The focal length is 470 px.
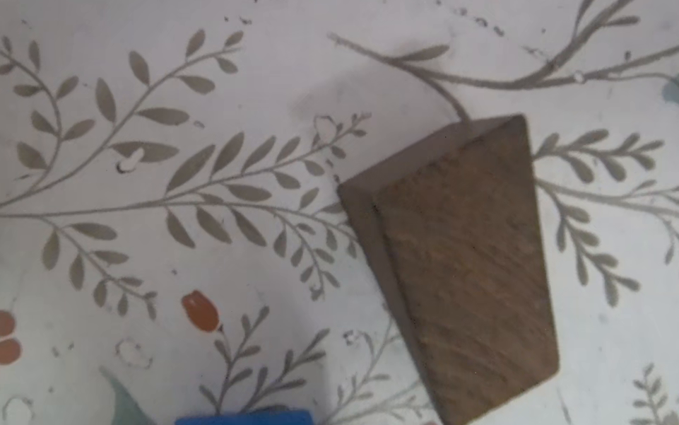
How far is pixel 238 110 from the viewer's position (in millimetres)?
99

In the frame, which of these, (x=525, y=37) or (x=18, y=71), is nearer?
(x=18, y=71)

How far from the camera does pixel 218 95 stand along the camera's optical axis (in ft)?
0.32

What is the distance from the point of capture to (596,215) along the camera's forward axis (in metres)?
0.12

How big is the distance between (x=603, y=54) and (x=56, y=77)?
120 millimetres

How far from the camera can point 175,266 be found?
0.10 metres

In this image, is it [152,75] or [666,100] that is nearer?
[152,75]

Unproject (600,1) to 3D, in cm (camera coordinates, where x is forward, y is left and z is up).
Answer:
(11.6, -5.6, 4.4)

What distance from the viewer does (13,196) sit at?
0.09m

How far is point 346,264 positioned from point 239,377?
34 mm

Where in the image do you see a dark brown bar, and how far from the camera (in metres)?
(459, 271), 0.096 metres

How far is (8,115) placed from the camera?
0.09m

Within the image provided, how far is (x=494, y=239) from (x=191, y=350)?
66 mm

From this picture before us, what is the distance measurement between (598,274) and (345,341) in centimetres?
6.0

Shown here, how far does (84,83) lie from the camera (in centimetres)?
9.1

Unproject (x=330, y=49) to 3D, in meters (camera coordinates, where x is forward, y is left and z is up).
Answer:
(0.103, 0.003, 0.033)

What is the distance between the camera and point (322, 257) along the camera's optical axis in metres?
0.11
